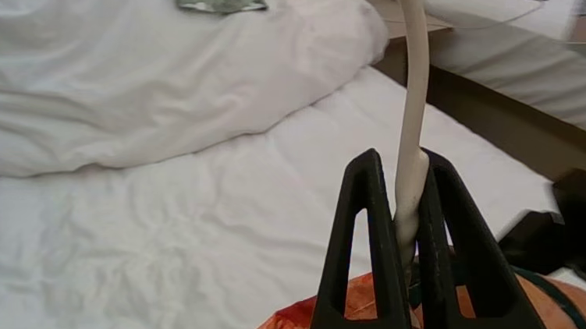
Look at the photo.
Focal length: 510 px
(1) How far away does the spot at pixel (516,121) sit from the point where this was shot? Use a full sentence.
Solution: In this image, the depth of the spot at pixel (516,121) is roughly 159.2 cm.
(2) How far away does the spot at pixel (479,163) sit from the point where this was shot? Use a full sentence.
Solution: In this image, the depth of the spot at pixel (479,163) is roughly 76.9 cm.
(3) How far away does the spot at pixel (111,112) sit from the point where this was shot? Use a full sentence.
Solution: In this image, the depth of the spot at pixel (111,112) is roughly 84.8 cm.
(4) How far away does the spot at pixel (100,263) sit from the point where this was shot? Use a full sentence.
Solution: In this image, the depth of the spot at pixel (100,263) is roughly 67.0 cm.
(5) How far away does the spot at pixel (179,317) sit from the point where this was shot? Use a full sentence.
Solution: In this image, the depth of the spot at pixel (179,317) is roughly 57.5 cm.
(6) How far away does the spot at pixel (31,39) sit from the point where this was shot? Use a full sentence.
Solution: In this image, the depth of the spot at pixel (31,39) is roughly 83.8 cm.
